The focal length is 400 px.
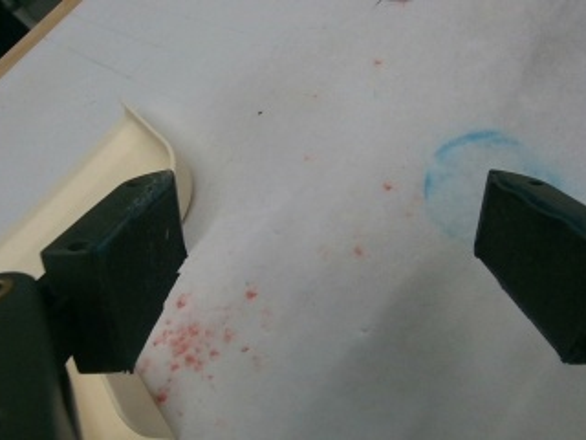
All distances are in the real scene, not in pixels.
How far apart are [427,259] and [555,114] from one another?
0.075 m

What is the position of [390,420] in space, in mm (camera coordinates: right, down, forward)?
(30, 62, 121)

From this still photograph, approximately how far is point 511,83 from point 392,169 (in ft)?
0.200

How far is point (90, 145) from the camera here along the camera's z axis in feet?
0.824

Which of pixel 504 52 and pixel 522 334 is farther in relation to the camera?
pixel 504 52

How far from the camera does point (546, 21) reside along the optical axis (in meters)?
0.167

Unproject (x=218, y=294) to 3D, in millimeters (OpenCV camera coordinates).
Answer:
(-30, 31, 166)

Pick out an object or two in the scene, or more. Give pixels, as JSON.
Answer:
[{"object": "faint blue ring", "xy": [471, 173]}]

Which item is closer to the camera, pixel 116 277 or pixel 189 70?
pixel 116 277

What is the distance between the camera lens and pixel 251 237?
17.3cm

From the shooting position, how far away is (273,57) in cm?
22.4

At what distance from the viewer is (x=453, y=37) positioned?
18.2 cm

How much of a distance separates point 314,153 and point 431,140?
51 millimetres

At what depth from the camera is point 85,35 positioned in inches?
12.92

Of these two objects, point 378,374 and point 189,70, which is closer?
point 378,374

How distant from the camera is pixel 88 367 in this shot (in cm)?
7.8

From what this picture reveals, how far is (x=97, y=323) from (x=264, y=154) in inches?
5.11

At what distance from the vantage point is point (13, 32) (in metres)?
1.396
